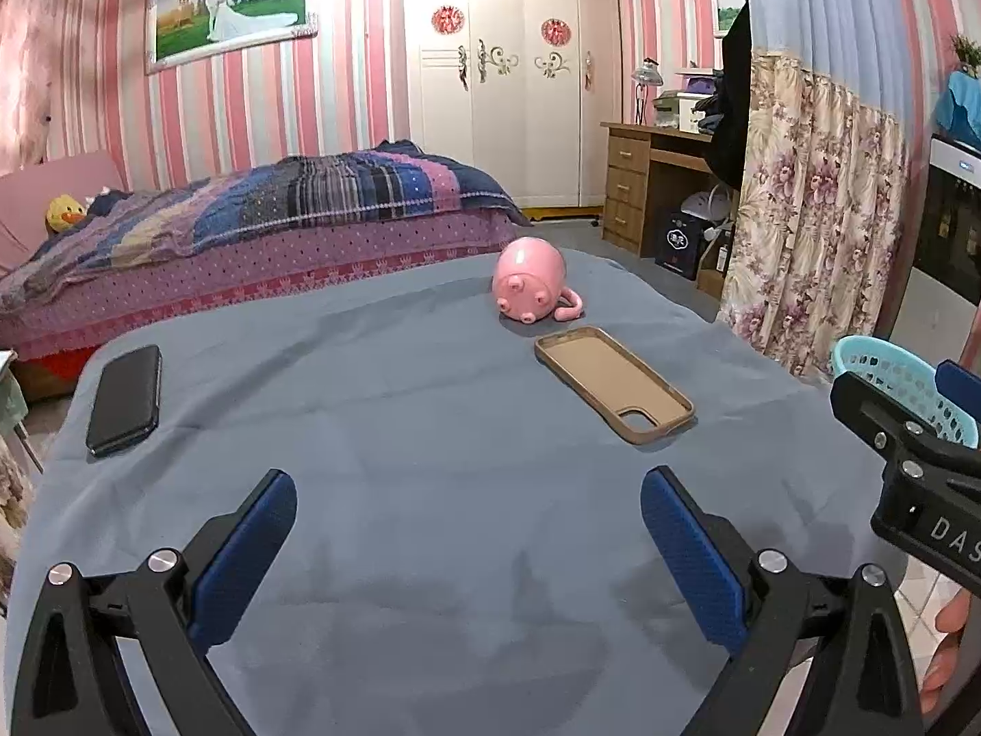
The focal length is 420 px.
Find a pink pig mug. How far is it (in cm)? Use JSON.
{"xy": [530, 282], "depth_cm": 41.2}
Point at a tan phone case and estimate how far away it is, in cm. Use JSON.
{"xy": [613, 381], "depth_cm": 34.1}
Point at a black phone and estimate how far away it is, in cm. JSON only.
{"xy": [125, 398], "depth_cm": 30.4}
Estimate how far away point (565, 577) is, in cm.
19.6
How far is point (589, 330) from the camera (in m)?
0.40
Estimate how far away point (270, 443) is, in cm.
28.6
